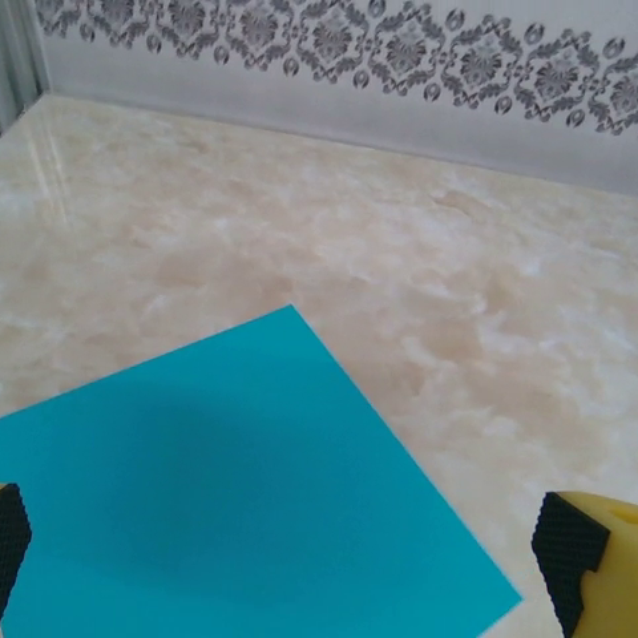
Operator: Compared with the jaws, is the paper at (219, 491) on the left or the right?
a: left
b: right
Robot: a
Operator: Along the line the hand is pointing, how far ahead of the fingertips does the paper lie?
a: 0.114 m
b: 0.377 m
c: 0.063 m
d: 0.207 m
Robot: a
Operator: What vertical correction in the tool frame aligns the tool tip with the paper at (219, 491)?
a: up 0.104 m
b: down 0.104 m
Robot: b
